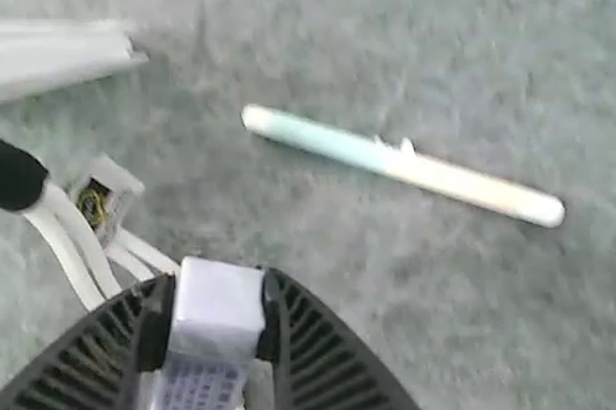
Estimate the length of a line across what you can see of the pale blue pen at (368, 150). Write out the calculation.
True span ≈ 15.1 cm
Edge pixels: (243, 110), (564, 213)
Span in pixels = √((564 − 243)² + (213 − 110)²) = 337 px
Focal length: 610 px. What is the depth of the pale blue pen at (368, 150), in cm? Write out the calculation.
Distance from the camera = focal length × true span / span in pixels = 610 × 15.1 / 337 = 27.3 cm
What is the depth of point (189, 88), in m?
0.33
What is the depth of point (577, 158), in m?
0.26
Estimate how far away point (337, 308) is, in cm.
26.8
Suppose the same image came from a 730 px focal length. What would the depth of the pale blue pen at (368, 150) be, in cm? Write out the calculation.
Distance from the camera = focal length × true span / span in pixels = 730 × 15.1 / 337 = 32.7 cm
